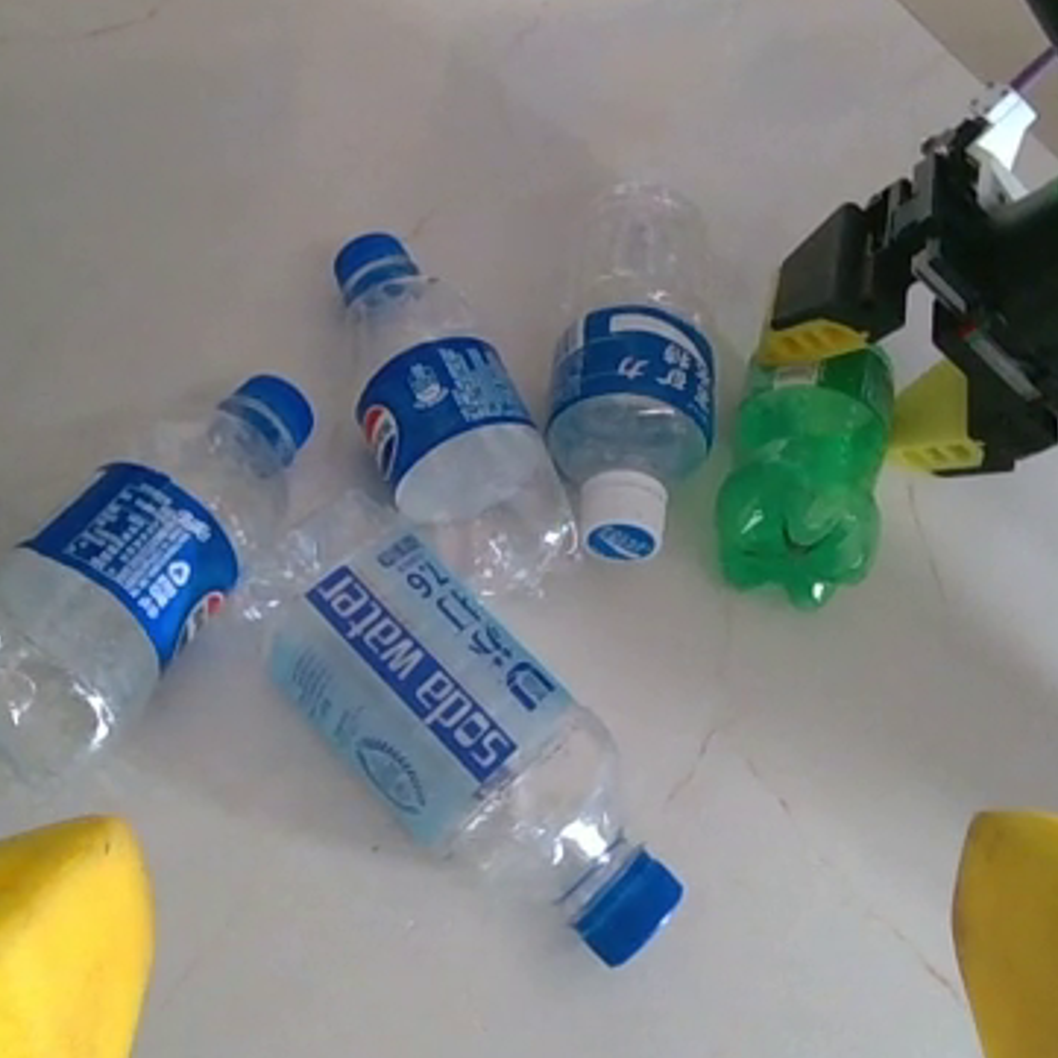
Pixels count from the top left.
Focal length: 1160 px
Question: Copying the photo's arrangement of the blue cap at [631, 909] and the green Sprite bottle at [801, 523] onto a shelf, which side would the green Sprite bottle at [801, 523] occupy, left or right?
Answer: right

Question: To push the green Sprite bottle at [801, 523] aside, should the gripper travel along the left or right part of the frame?
Answer: right

Question: Sweeping your gaze down the frame from its upper edge, which would you notice first, the blue cap at [631, 909] or the green Sprite bottle at [801, 523]?
Answer: the green Sprite bottle

Question: If the photo were rotated 90 degrees clockwise, which would be further right: the green Sprite bottle at [801, 523] or the blue cap at [631, 909]?
Answer: the green Sprite bottle

